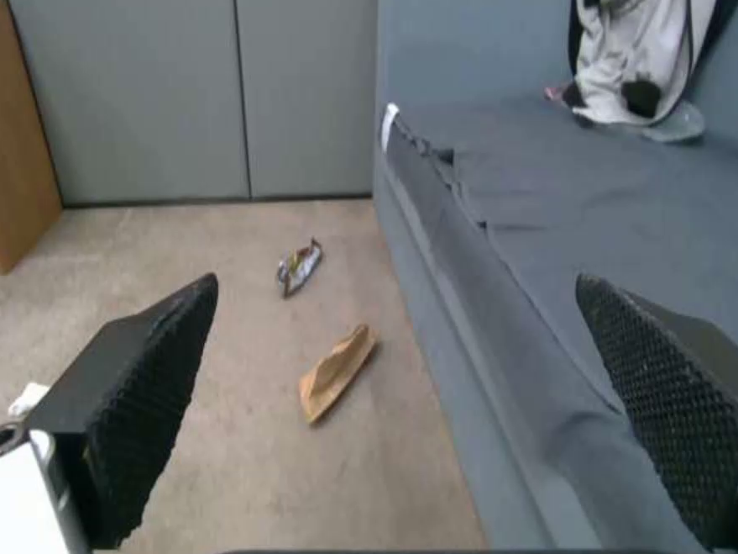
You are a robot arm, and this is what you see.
(1) is the brown paper scrap at [337, 374] nearer to camera compared to the wrapper at [298, 267]
Solution: yes
(2) Depth estimate for the surface at [190, 260], please. Use inches.
Solution: 42.1 in
(3) Tell me the distance from the viewpoint to the surface at [504, 418]. Use inches.
Solution: 17.6 in
(4) Give me the depth of the surface at [354, 171]. Use inches.
Solution: 53.5 in
(5) Find the distance between the brown paper scrap at [337, 374] and the surface at [476, 409]. Use inches.
Solution: 11.1 in
